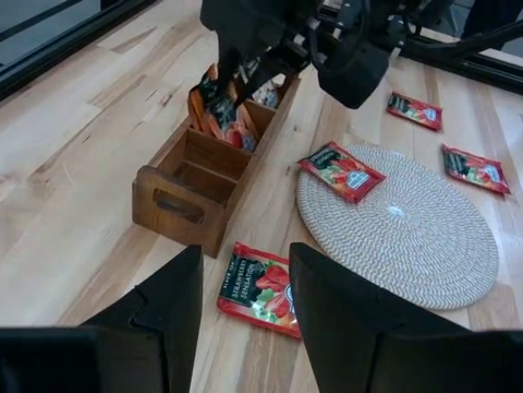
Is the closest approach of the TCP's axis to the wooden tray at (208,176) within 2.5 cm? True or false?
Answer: false
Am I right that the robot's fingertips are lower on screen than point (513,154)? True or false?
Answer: true
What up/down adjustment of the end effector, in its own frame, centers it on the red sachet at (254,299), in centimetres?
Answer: 10.4 cm down
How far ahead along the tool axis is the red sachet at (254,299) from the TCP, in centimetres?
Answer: 12.7 cm
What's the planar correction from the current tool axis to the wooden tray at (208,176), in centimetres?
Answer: 1.9 cm left and 3.8 cm down
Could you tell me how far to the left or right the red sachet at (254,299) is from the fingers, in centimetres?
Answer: 1.8 cm right
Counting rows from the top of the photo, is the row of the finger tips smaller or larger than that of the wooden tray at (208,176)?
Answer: larger
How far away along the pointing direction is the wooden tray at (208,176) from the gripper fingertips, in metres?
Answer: 0.229 m
